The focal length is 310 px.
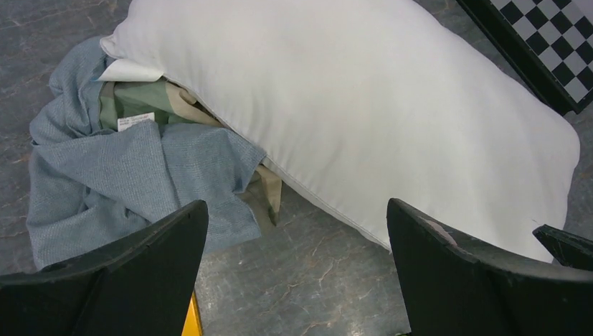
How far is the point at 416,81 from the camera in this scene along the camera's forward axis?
12.64 inches

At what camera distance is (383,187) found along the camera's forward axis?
0.331 m

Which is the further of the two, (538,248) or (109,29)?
(109,29)

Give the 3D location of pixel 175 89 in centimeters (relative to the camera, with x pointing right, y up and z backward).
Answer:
(-15.2, 9.9, -38.9)

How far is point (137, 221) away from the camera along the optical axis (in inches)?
16.22

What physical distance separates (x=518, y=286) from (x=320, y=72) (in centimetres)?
29.2

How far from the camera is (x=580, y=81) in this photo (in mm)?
542

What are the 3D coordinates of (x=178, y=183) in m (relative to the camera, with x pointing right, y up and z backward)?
(-0.147, -0.019, -0.387)

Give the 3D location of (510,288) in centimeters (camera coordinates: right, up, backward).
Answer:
(4.4, -2.4, -6.2)

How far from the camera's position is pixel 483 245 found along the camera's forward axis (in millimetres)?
90

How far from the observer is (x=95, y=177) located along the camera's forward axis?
366 millimetres

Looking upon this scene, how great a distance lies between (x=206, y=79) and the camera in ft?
1.161

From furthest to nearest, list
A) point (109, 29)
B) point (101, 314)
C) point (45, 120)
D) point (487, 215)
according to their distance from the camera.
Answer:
point (109, 29)
point (45, 120)
point (487, 215)
point (101, 314)

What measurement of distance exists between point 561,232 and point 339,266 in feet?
1.051

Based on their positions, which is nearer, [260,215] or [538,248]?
[538,248]

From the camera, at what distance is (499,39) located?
1.847 ft

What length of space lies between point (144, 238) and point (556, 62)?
0.709 m

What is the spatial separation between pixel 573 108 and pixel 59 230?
0.799 meters

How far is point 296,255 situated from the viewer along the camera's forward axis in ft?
1.543

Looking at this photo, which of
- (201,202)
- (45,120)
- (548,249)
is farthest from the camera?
(45,120)

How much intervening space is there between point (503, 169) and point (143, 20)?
1.428 ft

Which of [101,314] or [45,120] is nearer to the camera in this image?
[101,314]

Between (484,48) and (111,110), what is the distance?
0.632 meters
